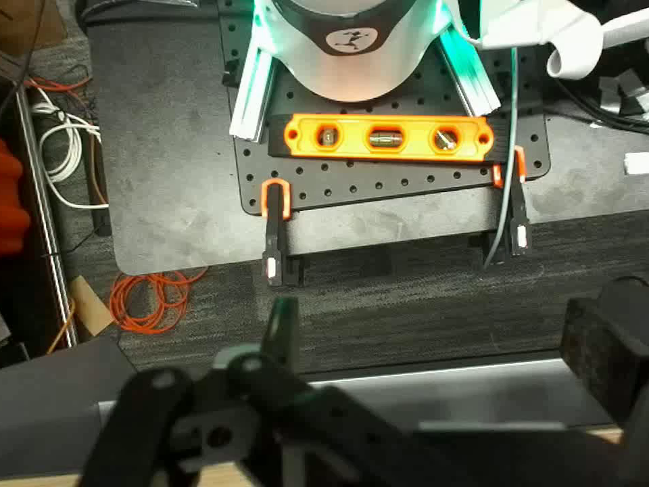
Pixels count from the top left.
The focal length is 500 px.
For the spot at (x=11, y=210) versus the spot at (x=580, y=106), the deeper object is the spot at (x=11, y=210).
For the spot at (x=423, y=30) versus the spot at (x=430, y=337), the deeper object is the spot at (x=430, y=337).
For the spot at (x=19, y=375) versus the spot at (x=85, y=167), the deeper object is the spot at (x=85, y=167).
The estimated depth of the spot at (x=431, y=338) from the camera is 146 cm.
